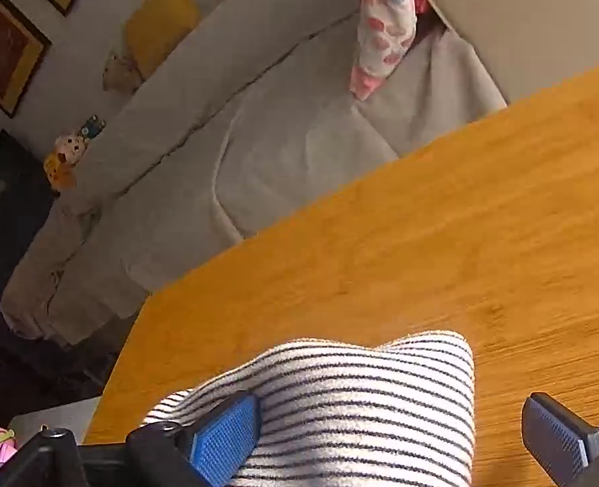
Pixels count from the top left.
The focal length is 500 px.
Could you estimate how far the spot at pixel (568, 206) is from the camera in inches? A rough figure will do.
Looks like 8 inches.
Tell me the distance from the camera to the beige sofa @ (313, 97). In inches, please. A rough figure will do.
Estimated at 37 inches.
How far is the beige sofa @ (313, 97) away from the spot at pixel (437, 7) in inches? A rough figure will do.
Roughly 14 inches in a straight line.
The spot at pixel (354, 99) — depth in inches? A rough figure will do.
Depth: 32 inches.
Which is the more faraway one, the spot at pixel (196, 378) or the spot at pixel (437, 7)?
I'd go with the spot at pixel (437, 7).
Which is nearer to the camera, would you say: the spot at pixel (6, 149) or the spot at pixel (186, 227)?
the spot at pixel (186, 227)
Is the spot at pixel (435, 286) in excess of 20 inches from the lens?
nope
